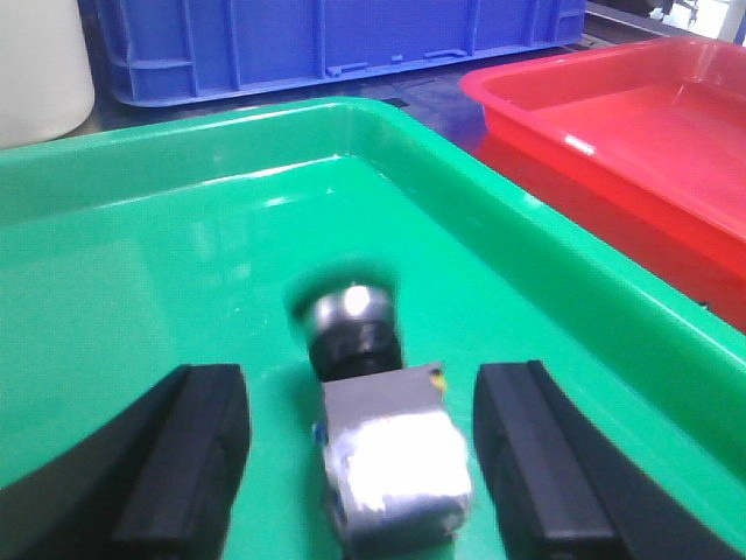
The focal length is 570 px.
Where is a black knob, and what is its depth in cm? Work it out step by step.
Location: (356, 333)
Opposite edges: (306, 338), (395, 323)
Apparent size = sqrt((395 - 306)**2 + (338 - 323)**2) = 90 px
Physical size ~ 3.0 cm
Distance from the camera = focal length * physical size / apparent size = 570 * 3.0 / 90 = 19.0 cm
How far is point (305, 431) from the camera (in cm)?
18.6
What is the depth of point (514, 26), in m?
0.493
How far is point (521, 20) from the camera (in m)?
0.493
